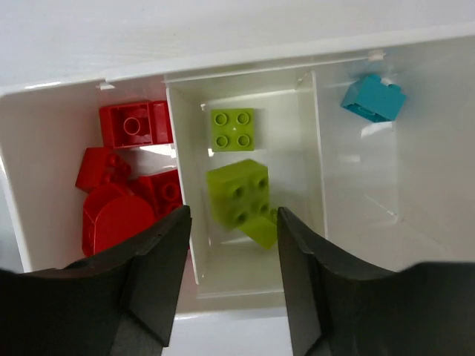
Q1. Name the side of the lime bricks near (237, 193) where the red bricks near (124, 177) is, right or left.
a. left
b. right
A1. a.

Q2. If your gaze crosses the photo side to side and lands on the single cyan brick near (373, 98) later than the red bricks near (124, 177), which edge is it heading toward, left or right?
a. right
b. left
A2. a.

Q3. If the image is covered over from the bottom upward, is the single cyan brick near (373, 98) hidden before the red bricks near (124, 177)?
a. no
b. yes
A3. a.

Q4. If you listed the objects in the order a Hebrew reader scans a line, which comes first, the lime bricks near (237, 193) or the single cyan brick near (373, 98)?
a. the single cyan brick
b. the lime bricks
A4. a.

